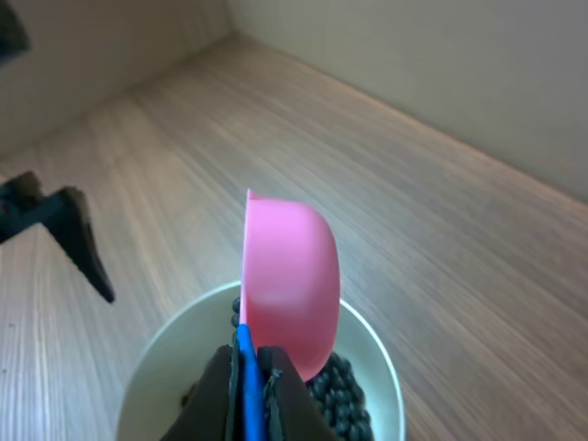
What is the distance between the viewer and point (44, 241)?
0.53 metres

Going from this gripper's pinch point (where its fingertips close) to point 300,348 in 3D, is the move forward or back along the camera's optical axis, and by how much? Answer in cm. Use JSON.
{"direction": "forward", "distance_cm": 3.0}

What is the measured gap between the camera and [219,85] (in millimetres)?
704

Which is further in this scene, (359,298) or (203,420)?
(359,298)

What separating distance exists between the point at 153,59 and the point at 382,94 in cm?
49.7

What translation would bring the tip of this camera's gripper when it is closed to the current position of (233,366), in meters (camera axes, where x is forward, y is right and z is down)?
(-0.016, -0.002, -0.006)

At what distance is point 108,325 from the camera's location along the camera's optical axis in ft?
1.34

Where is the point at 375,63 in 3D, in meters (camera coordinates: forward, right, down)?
(0.523, 0.103, -0.203)

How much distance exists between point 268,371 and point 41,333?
455mm

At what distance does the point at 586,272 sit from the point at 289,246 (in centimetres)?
30.9

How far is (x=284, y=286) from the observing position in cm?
12.4

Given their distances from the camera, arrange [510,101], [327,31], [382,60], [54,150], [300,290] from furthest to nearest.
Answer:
1. [54,150]
2. [327,31]
3. [382,60]
4. [510,101]
5. [300,290]

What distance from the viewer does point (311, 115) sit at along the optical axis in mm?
570

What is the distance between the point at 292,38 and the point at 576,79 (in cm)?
45.2

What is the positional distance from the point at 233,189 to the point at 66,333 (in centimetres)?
25.5

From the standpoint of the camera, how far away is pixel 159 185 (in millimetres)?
549

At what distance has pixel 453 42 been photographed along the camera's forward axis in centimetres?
40.4

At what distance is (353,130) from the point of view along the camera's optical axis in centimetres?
52.4

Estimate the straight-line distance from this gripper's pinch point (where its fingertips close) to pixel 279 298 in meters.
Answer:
0.03

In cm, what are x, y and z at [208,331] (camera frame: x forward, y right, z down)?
(28.8, -6.3, 8.2)

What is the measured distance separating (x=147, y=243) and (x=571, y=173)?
0.44 metres

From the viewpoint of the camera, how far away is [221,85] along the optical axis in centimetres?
70.3

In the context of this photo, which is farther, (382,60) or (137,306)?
(382,60)

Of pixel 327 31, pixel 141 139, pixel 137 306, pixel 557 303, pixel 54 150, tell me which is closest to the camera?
pixel 557 303

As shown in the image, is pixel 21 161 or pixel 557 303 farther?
pixel 21 161

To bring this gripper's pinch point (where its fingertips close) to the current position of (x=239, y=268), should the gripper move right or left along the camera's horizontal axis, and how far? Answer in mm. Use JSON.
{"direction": "left", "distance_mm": 48}

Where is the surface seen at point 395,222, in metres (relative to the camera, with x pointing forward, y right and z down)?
(0.412, 0.100, 0.002)
